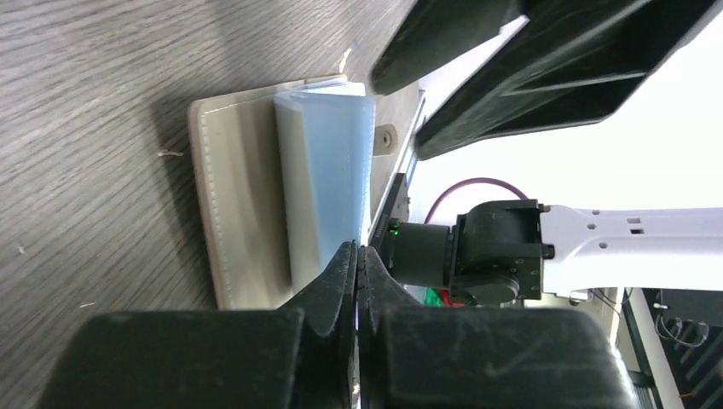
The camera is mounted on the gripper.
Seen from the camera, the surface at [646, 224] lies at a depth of 27.8 cm.
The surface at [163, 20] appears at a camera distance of 11.0 cm.
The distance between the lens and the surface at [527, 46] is 10.7 cm.
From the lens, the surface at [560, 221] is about 30.2 cm away.
